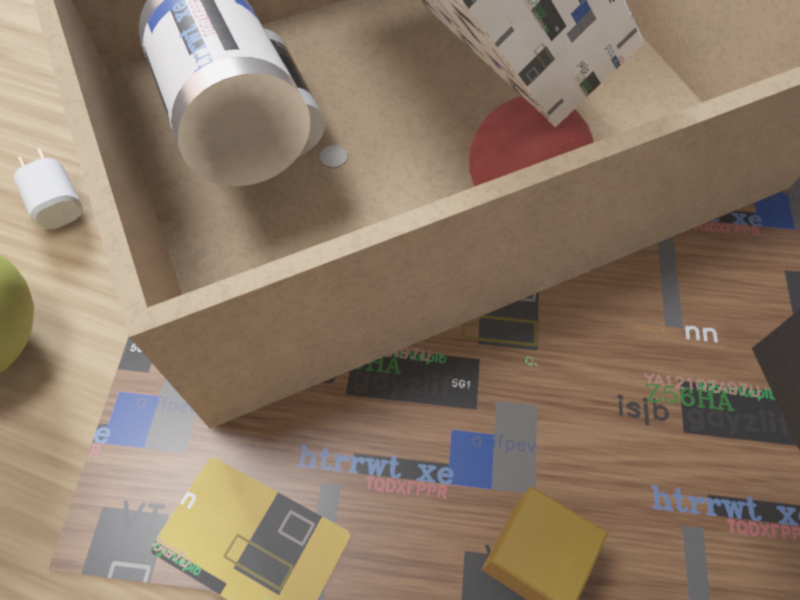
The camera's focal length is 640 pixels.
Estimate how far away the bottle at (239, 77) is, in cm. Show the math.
True size ≈ 6.4 cm
Endpoints: (163, 105), (282, 62)
Apparent size = √((282 - 163)² + (105 - 62)²) = 127 px
Distance from the camera = focal length · true size / apparent size = 640 · 6.4 / 127 = 32.3 cm
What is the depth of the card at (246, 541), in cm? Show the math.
True size ≈ 8.5 cm
Endpoints: (179, 504), (324, 585)
Apparent size = √((324 - 179)² + (585 - 504)²) = 166 px
Distance from the camera = focal length · true size / apparent size = 640 · 8.5 / 166 = 32.8 cm
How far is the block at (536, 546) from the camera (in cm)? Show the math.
True size ≈ 4.1 cm
Endpoints: (503, 528), (588, 575)
Apparent size = √((588 - 503)² + (575 - 528)²) = 97 px
Distance from the camera = focal length · true size / apparent size = 640 · 4.1 / 97 = 27.1 cm
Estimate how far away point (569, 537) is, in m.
0.287
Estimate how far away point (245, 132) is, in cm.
33.0
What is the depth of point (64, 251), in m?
0.403
